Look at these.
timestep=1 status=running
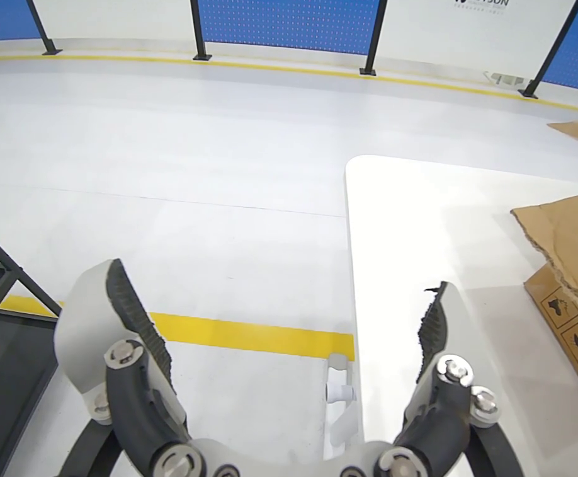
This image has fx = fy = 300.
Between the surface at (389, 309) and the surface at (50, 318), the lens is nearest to the surface at (389, 309).
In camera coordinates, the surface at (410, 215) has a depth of 407 millimetres.
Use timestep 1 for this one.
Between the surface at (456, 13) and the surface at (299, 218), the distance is 2142 millimetres.
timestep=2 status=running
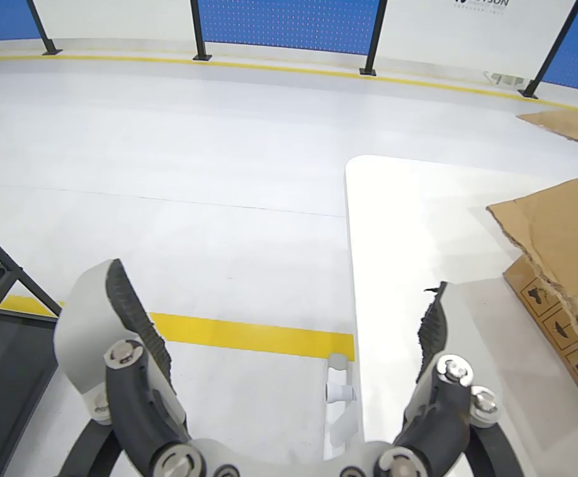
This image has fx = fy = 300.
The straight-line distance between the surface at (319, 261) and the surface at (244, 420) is 641 millimetres.
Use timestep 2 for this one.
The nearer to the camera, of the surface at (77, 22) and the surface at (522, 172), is the surface at (522, 172).
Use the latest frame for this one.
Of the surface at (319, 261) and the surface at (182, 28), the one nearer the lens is the surface at (319, 261).
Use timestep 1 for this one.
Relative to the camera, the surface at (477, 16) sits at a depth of 2261 millimetres.
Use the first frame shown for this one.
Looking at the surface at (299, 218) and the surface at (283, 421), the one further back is the surface at (299, 218).
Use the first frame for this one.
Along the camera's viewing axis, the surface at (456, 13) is 2260 millimetres out.
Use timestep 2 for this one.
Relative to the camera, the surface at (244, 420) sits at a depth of 814 millimetres.
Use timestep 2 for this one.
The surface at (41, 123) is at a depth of 1783 millimetres.
